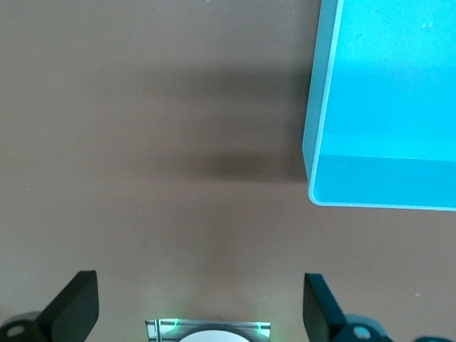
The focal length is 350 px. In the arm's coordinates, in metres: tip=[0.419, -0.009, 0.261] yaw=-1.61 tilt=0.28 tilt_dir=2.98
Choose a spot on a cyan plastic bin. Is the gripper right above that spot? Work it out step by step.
Cyan plastic bin: pixel (411, 117)
Spot straight below the gripper: (223, 118)
Offset right in the picture ~ 0.215 m
Offset up in the picture ~ 0.002 m
Picture right, in the arm's axes = (cos(yaw), sin(yaw)) = (cos(-1.61), sin(-1.61)) = (-0.039, -0.999)
Picture up, in the arm's axes = (-sin(yaw), cos(yaw)) = (0.999, -0.039)
Move = offset right * picture right + offset up * picture up = 0.215 * (-0.039, -0.999) + 0.002 * (0.999, -0.039) = (-0.006, -0.215) m
Goal = tip + move = (0.419, -0.009) + (-0.006, -0.215) = (0.413, -0.224) m
Distance to move = sqrt((-0.006)**2 + (-0.215)**2) = 0.215 m
Lined up (within 0.02 m)? 0.215 >= 0.02, so no
